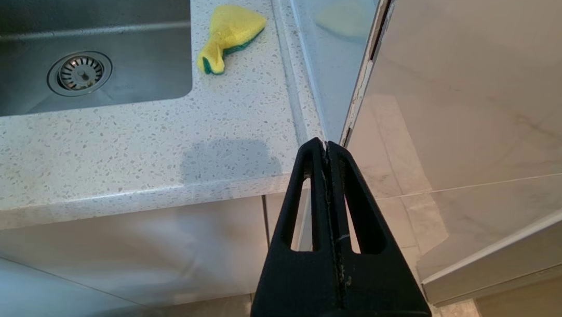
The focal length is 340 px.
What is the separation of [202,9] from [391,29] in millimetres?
321

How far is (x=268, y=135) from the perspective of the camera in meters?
0.33

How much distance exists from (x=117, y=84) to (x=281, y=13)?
0.41 metres

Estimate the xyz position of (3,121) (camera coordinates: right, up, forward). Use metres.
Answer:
(-0.266, 0.036, 0.328)

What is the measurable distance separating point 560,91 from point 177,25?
26.69 inches

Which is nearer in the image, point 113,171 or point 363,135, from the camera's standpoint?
point 363,135

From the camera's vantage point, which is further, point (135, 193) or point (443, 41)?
point (135, 193)

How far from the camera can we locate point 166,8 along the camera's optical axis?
0.68 meters

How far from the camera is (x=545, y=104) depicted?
215 millimetres

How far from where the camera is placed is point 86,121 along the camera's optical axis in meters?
0.33

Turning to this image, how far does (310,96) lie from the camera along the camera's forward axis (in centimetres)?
30.0

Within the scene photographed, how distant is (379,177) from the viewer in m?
0.28

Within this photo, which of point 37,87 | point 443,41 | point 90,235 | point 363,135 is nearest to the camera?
point 443,41

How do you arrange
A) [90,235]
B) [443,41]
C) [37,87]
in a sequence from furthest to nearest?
[37,87]
[90,235]
[443,41]

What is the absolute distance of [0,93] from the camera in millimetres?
618

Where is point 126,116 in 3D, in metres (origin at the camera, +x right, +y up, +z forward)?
(-0.151, 0.041, 0.333)

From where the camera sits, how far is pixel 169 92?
614 mm

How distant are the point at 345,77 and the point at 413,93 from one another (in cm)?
4.2

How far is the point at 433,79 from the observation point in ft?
0.60

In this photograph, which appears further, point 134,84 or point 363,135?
point 134,84

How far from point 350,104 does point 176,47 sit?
1.857 ft

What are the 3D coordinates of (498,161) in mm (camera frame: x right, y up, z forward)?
(191, -2, 285)

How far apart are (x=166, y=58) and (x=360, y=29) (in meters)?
0.57
